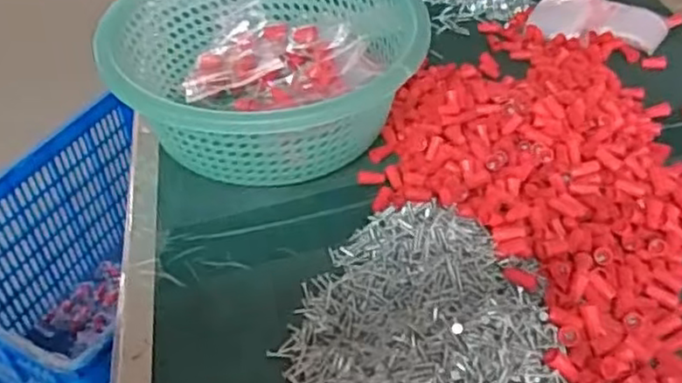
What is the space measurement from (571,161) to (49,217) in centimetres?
117.8

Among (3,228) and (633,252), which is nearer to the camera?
(633,252)

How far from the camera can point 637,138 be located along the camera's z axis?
1.927ft

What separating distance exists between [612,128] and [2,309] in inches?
48.62

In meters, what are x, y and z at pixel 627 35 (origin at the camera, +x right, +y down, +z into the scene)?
(0.303, -0.165, 0.733)

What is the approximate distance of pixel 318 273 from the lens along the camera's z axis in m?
0.51

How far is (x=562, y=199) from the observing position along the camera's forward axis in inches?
21.10

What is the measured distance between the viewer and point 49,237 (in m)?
1.46

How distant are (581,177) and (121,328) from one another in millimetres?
371

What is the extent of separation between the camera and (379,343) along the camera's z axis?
1.511 feet

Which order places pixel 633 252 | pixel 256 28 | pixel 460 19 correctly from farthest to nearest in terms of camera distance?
pixel 460 19 > pixel 256 28 > pixel 633 252

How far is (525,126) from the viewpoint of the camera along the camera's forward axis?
59.0cm

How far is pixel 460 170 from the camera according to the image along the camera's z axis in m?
0.55

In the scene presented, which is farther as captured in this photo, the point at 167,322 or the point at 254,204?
the point at 254,204

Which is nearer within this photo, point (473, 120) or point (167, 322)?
point (167, 322)

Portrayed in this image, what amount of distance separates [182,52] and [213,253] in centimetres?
24.9

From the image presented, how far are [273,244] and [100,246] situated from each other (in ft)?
3.86

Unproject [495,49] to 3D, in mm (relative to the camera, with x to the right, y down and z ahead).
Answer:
(163, -150, 730)

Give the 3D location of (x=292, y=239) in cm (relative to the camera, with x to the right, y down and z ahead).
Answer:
(-3.8, 3.7, 54.2)

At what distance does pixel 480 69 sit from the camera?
0.69 m

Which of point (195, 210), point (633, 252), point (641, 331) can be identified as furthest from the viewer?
point (195, 210)

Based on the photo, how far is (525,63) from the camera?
703 millimetres

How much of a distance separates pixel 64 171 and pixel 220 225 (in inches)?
39.36
